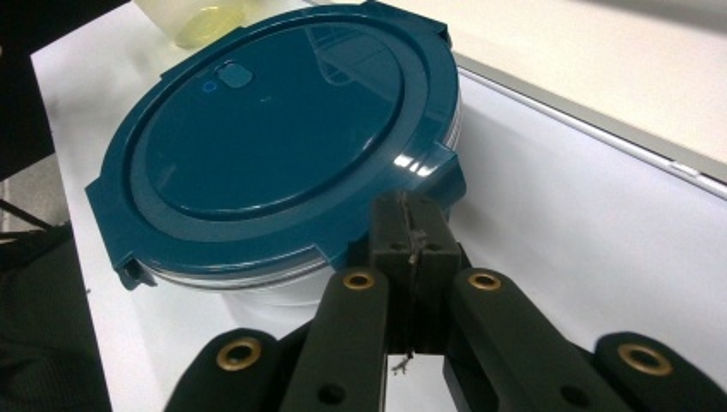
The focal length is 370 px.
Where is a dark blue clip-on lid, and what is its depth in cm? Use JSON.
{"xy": [273, 129], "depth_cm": 13.2}
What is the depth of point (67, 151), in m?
0.29
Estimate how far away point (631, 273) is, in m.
0.14
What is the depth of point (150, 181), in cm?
13.1
